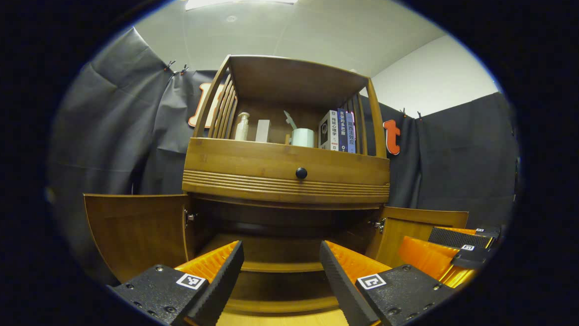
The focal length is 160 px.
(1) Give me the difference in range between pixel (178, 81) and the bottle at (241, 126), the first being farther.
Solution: 94 mm.
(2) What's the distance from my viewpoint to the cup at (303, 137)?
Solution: 521 mm.
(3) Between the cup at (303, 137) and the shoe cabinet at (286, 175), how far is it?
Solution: 233 mm.
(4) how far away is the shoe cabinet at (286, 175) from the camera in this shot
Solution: 332 mm.
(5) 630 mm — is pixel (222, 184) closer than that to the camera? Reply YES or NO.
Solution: YES.
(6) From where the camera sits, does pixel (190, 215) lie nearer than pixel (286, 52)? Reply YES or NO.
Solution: YES.
